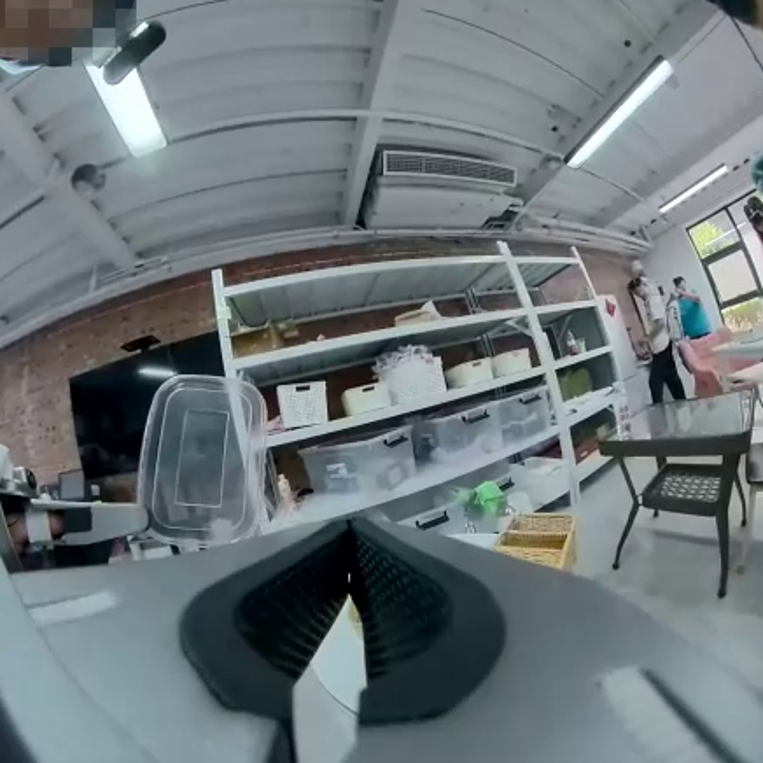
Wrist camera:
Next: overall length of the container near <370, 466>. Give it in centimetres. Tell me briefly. I'd guess 61.9 cm.
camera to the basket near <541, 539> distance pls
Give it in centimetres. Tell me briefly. The depth is 36.2 cm.
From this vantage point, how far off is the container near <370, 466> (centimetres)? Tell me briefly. 128.7 cm, roughly.
